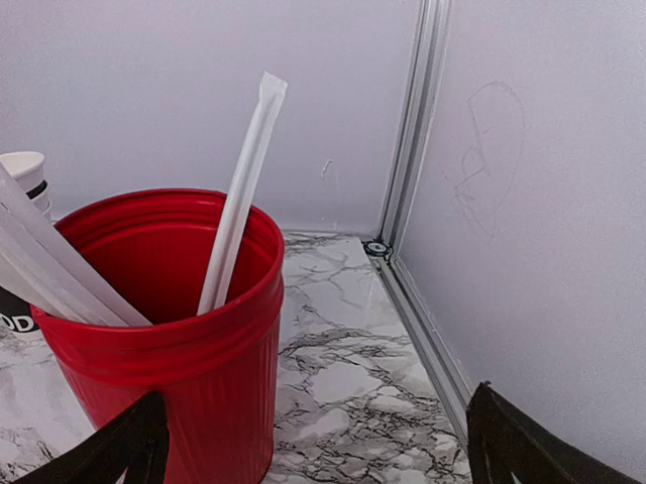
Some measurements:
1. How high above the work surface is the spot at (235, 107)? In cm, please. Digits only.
16.0
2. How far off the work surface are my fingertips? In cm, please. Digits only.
12.8
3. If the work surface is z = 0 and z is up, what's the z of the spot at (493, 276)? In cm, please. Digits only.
6.5
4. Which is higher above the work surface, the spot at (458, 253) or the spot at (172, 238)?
spot at (172, 238)
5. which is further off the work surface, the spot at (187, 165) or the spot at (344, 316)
spot at (187, 165)
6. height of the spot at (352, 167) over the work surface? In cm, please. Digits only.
8.8
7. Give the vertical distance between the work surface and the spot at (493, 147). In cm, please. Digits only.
17.7
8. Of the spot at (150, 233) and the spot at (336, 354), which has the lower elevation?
spot at (336, 354)
